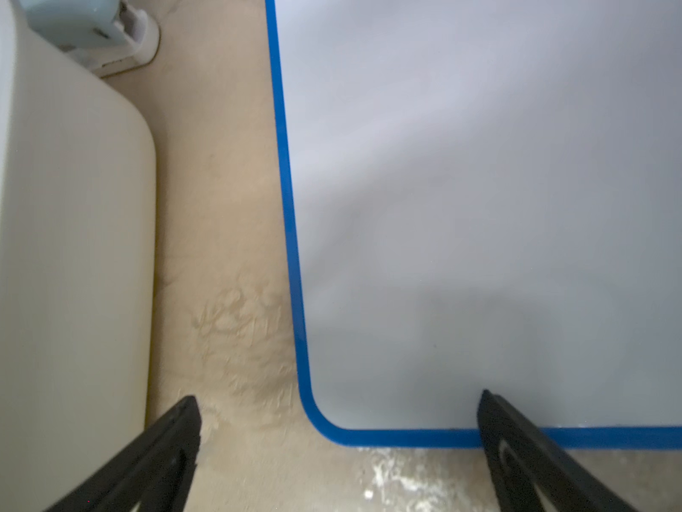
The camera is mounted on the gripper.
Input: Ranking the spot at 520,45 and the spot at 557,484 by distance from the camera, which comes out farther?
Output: The spot at 520,45
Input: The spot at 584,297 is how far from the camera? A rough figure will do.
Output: About 0.10 m
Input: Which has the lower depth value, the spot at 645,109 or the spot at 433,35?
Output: The spot at 645,109
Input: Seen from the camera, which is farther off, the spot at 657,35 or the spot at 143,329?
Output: The spot at 143,329
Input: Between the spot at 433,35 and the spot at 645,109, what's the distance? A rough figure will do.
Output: About 0.08 m
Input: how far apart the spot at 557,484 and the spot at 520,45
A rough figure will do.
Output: About 0.14 m
